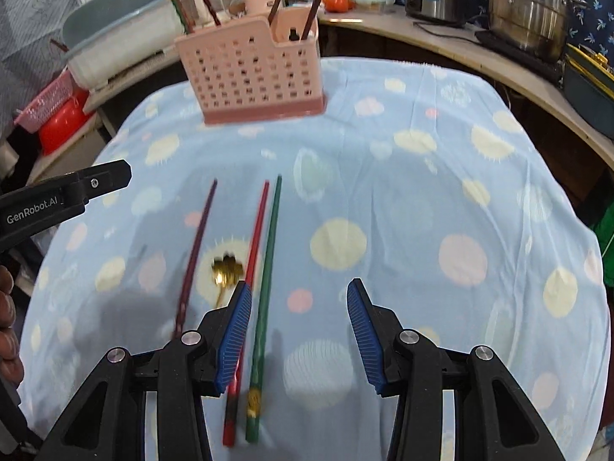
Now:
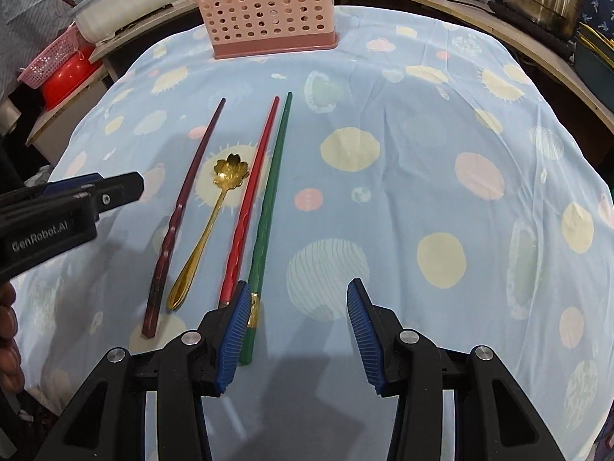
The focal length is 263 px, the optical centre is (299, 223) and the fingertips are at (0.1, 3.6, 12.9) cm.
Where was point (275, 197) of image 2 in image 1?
[270, 298]
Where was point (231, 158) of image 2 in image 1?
[226, 259]
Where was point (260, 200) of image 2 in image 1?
[256, 301]
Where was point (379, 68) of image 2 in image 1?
[367, 141]
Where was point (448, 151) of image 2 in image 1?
[434, 236]
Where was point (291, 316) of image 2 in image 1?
[288, 410]
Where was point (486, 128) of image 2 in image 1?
[473, 203]
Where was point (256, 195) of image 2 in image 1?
[252, 294]
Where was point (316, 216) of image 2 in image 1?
[307, 318]
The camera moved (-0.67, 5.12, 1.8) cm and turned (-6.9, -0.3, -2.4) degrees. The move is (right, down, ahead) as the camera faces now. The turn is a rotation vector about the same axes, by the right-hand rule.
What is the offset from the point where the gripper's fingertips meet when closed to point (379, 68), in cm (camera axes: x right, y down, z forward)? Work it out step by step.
Match in image 1: (367, 141)
Lens distortion: too large to triangulate
Estimated depth ≈ 24.5 cm
Right of the camera ≈ 8.8 cm
Down from the camera ≈ -17.2 cm
From the fingertips = (right, down, depth) - fingertips = (8.8, -17.2, 24.5) - (0.1, 3.6, 12.9) = (8.7, -20.8, 11.6) cm
Would closing now pinch that exact spot? no
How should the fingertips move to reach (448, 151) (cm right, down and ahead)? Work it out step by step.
Match in image 1: (434, 236)
Lens distortion: too large to triangulate
Estimated depth ≈ 18.3 cm
Right of the camera ≈ 12.2 cm
Down from the camera ≈ -5.9 cm
From the fingertips = (right, down, depth) - fingertips = (12.2, -5.9, 18.3) - (0.1, 3.6, 12.9) = (12.1, -9.5, 5.4) cm
Would closing now pinch that exact spot? no
